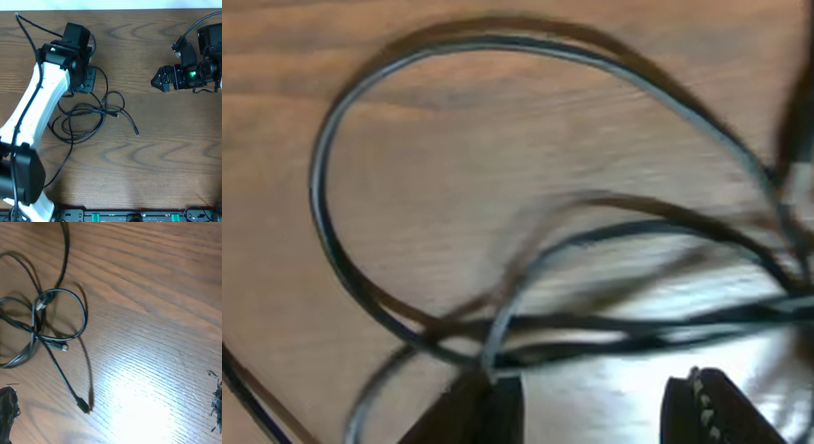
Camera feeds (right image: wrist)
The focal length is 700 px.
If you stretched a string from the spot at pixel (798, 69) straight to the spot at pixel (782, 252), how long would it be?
0.061 m

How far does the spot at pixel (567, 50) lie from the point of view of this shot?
0.213 m

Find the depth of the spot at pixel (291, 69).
0.230 m

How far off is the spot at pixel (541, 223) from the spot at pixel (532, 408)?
0.069 m

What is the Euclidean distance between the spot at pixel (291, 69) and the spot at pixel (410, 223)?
0.063 m

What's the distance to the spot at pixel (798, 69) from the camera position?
0.206 m

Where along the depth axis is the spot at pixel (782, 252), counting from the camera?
0.224 m

